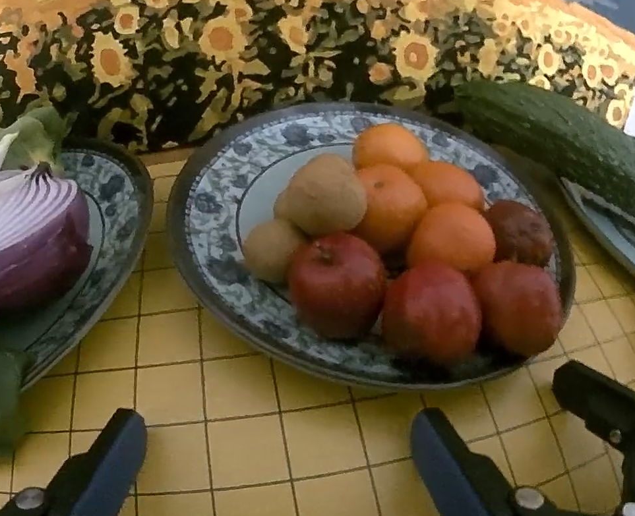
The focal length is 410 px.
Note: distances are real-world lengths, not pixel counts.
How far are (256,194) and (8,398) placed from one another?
0.134 meters

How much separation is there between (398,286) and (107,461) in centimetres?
8.8

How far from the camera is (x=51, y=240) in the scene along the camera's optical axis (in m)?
0.099

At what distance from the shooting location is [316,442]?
11.4 cm

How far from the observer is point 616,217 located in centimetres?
21.1

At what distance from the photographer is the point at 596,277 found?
0.177 m

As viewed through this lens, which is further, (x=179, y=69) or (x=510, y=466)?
(x=179, y=69)

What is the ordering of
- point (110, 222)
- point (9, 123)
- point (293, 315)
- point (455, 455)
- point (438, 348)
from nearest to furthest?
1. point (455, 455)
2. point (438, 348)
3. point (293, 315)
4. point (110, 222)
5. point (9, 123)

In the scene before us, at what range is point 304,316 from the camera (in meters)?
0.123

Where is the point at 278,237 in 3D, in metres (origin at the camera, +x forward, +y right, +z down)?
(0.137, -0.013, -0.007)

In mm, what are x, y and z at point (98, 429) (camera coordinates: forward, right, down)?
(108, -71, 55)

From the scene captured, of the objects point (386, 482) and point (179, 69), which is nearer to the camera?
point (386, 482)

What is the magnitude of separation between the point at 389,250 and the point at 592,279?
0.402 feet

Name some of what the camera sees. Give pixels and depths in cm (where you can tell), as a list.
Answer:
- halved red onion [12, 247]: 9.2 cm
- smaller plate [120, 189]: 17.6 cm
- cucumber [614, 181]
- large patterned plate [213, 201]: 17.3 cm
- dark bruised fruit [519, 232]: 13.7 cm

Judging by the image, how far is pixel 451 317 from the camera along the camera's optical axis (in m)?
0.105

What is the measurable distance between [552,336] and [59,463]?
16.1 centimetres

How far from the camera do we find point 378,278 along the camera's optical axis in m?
0.119

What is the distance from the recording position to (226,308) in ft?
0.406
